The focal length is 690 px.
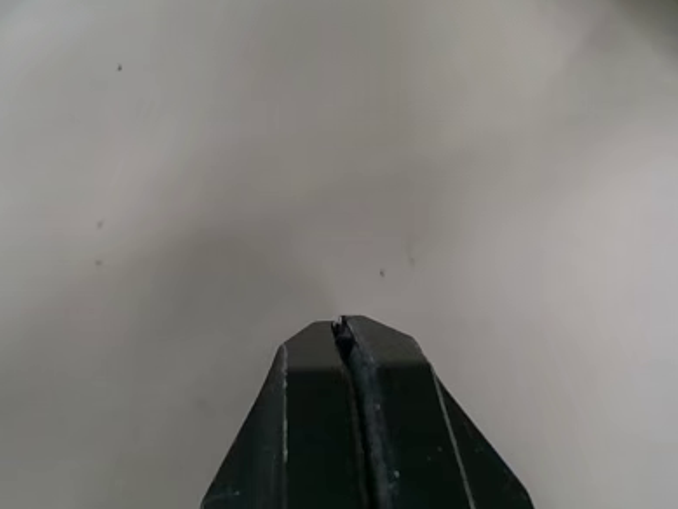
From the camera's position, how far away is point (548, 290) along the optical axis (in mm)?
114

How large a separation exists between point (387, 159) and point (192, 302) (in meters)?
0.04

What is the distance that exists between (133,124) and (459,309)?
0.07 metres

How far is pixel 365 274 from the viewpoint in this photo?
0.11 metres

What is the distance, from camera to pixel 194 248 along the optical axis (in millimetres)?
112

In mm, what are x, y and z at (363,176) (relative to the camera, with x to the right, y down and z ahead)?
(4, -13, 121)

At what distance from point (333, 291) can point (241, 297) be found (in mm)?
15

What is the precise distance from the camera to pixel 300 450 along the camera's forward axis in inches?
2.58

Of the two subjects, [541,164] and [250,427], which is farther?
[541,164]

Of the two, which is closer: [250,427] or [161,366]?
[250,427]

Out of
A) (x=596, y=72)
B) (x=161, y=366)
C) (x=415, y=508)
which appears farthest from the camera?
(x=596, y=72)

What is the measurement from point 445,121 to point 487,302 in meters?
0.04

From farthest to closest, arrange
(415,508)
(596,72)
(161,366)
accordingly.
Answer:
(596,72)
(161,366)
(415,508)

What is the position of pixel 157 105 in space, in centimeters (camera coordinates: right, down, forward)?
(-3.3, -2.7, 12.5)

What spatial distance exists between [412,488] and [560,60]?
105 mm

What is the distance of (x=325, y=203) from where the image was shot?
118mm

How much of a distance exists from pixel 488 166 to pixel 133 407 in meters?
0.07

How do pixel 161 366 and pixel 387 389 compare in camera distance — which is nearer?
pixel 387 389

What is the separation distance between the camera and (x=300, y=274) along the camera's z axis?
0.363 ft

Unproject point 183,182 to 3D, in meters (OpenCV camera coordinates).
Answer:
(-0.027, -0.012, 0.118)

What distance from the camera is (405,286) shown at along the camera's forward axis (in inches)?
4.39

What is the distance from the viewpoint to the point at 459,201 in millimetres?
121

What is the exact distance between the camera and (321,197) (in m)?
0.12
